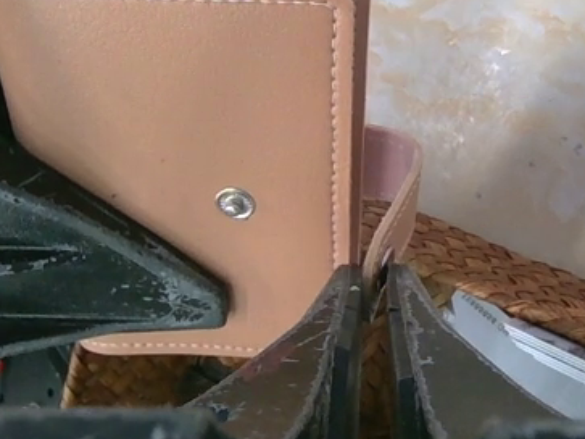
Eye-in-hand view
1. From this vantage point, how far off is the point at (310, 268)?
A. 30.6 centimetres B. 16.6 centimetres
B
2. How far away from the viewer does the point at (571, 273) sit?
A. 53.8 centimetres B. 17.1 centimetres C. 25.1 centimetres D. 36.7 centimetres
C
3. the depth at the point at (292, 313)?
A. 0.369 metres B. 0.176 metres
B
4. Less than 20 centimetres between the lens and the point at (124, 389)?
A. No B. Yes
A
